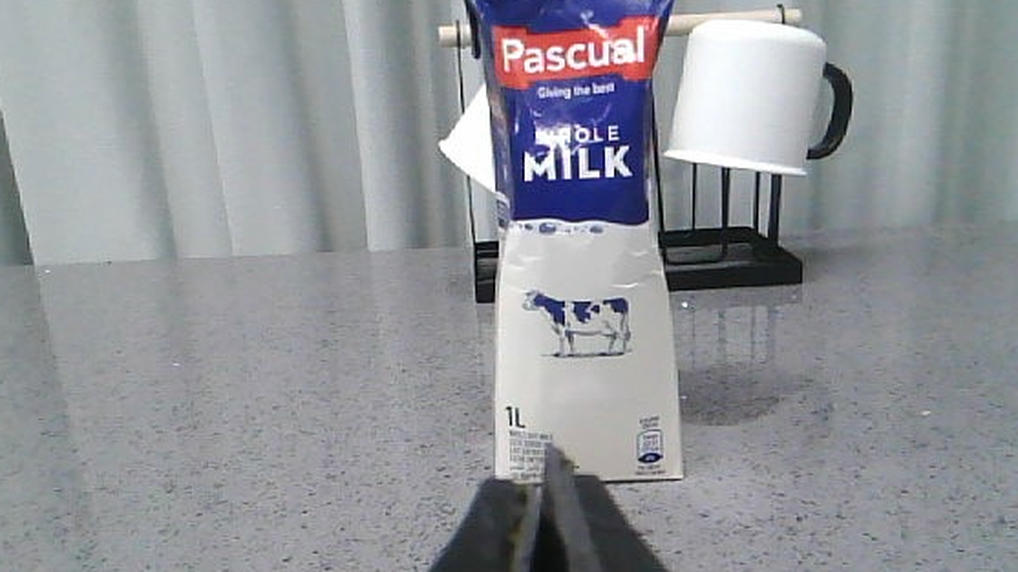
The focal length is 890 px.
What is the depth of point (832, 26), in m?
0.75
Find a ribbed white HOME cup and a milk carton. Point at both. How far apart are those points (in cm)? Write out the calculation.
Ribbed white HOME cup: pixel (752, 75), depth ~ 54.5 cm
Milk carton: pixel (569, 13), depth ~ 29.9 cm
Offset in the image plane ~ 12.9 cm
Depth offset = 54.5 - 29.9 = 24.6 cm
Total distance = sqrt(offset in the image plane**2 + depth offset**2) = sqrt(12.9**2 + 24.6**2) = 27.8 cm
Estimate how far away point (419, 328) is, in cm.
56.6
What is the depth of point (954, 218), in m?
0.79
